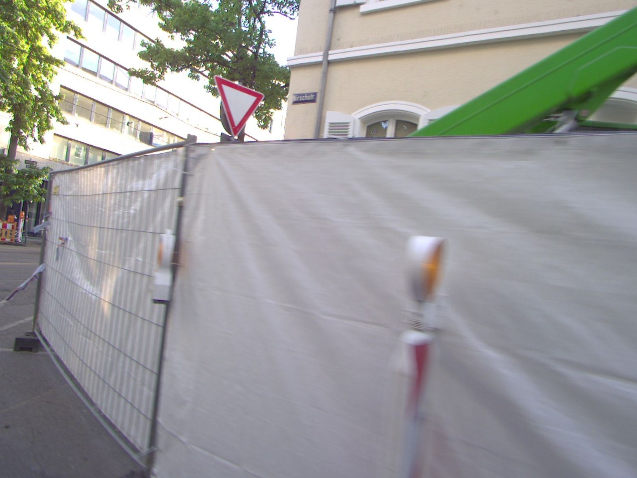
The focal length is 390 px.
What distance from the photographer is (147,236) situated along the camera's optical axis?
2.56m

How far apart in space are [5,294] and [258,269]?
802 cm

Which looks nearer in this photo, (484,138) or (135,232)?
(484,138)

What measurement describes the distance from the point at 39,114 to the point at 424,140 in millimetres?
23642

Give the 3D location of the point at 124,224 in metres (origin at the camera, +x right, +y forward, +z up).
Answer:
(-1.37, 2.74, 0.10)

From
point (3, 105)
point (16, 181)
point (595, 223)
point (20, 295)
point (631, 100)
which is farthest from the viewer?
point (3, 105)

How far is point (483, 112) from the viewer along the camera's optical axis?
1369 millimetres

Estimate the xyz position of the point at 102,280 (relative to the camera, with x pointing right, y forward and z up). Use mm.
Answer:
(-1717, 3067, -320)

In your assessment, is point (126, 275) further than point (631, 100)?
Yes

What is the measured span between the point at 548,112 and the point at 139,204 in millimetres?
2382

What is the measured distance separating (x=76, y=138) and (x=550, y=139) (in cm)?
3100

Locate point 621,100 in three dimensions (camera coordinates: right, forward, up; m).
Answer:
(0.89, 1.20, 0.39)

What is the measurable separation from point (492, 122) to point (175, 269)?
1623 millimetres

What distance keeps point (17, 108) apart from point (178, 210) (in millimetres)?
23247

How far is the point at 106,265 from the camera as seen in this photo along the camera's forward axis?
9.85 feet

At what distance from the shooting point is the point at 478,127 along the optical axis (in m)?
1.37

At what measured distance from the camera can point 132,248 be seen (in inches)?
107

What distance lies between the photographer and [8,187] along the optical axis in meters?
19.5

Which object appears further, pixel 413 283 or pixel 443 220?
pixel 413 283

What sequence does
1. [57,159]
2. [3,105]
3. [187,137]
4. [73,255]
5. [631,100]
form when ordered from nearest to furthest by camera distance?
[631,100] < [187,137] < [73,255] < [3,105] < [57,159]

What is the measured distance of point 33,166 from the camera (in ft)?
65.4

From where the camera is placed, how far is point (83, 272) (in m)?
3.44

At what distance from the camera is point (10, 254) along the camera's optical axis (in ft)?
48.1
